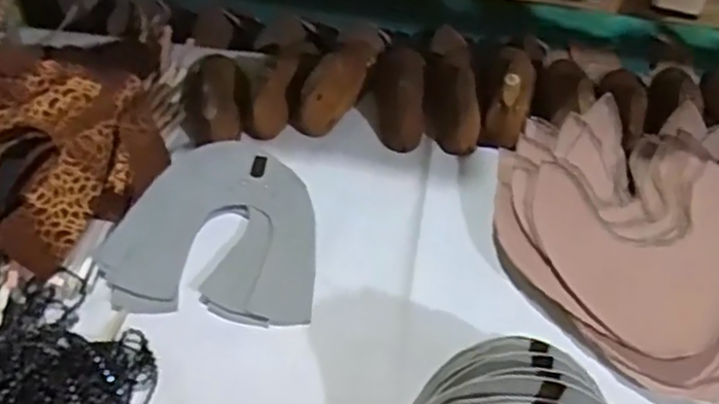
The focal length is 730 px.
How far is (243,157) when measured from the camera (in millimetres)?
675

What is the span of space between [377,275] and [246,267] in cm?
10.8

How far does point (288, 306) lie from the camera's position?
57.9 cm

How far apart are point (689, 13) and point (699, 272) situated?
0.267 m

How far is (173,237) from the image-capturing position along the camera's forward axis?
0.613 metres

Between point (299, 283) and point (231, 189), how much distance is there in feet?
0.380

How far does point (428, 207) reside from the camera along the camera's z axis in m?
0.650

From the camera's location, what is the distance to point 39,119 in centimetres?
60.2

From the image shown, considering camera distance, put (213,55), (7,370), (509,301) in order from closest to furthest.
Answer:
(7,370), (509,301), (213,55)

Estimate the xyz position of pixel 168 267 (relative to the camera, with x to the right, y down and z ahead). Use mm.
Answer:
(-156, 54, 598)

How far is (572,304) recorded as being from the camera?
1.839 feet

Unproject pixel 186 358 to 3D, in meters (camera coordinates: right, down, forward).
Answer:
(-0.130, 0.117, 0.549)

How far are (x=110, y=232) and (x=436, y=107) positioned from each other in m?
0.313

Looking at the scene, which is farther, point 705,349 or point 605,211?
point 605,211

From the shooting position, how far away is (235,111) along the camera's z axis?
2.316 ft

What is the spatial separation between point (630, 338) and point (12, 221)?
0.469 meters

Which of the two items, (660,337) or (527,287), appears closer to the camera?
(660,337)

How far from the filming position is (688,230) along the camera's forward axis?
56.8cm

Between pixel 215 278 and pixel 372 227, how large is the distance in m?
0.140

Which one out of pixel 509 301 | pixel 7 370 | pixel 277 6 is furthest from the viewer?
pixel 277 6

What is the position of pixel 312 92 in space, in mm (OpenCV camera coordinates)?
(-43, -101, 676)

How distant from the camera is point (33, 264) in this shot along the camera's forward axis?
0.560m

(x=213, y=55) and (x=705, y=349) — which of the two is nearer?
(x=705, y=349)
